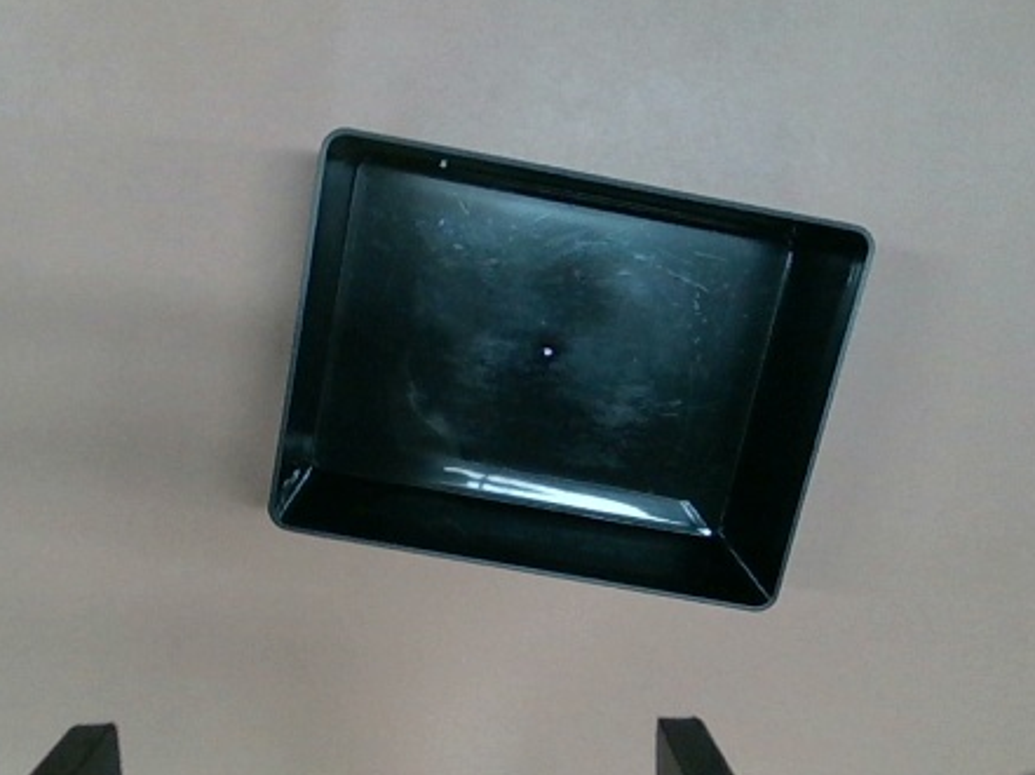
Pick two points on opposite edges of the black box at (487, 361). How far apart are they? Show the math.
Real size ~ 32.7 cm
Endpoints: (298, 325), (821, 426)
Size in pixels = sqrt((821 - 298)**2 + (426 - 325)**2) = 533 px
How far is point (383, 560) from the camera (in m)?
0.667
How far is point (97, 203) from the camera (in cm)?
61.3
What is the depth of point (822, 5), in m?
0.581
